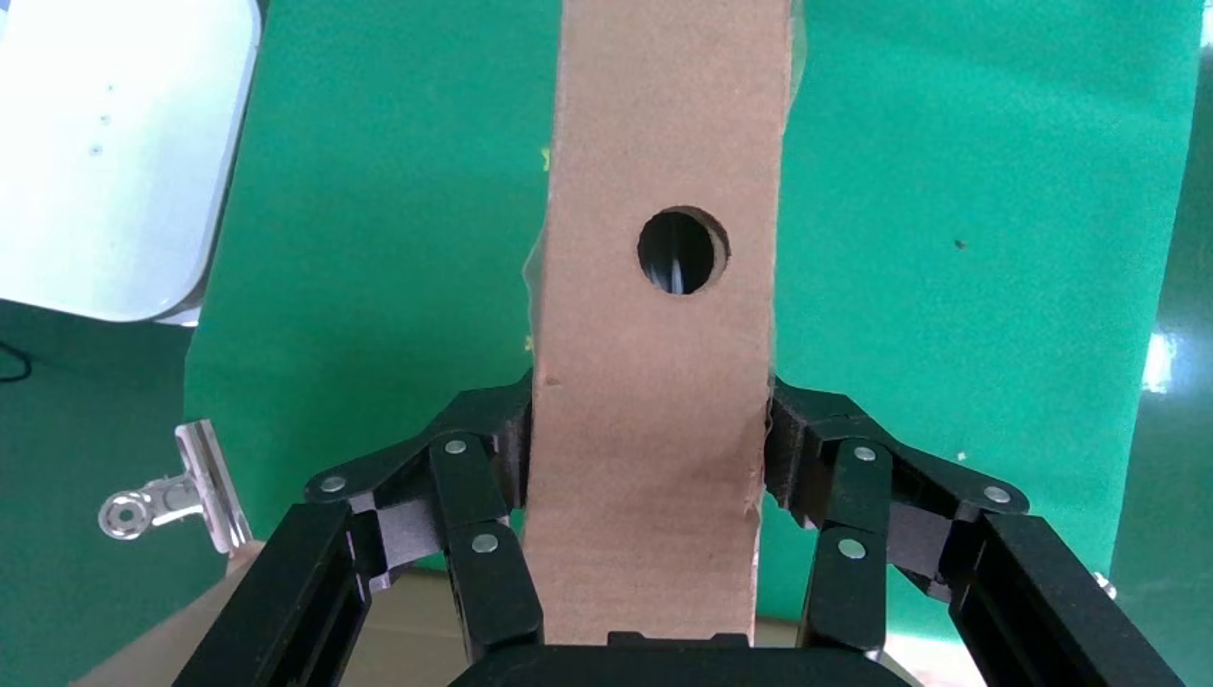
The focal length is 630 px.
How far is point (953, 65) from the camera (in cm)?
42.0
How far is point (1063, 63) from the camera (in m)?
0.422
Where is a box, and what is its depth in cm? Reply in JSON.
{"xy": [657, 172], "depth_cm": 13.5}
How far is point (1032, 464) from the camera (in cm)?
41.9
